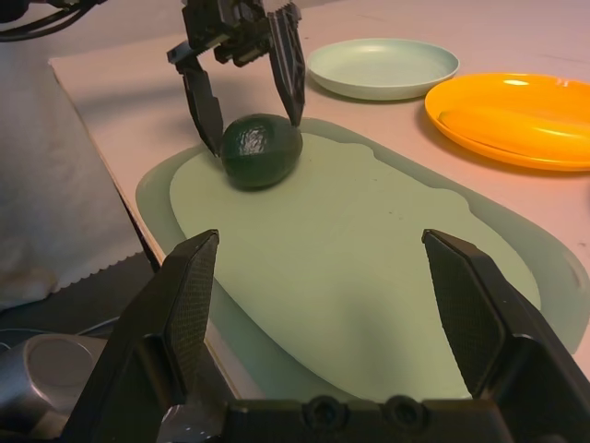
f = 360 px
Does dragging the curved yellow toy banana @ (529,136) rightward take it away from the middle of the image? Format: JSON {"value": "yes"}
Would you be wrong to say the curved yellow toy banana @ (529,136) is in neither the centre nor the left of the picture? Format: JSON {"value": "no"}
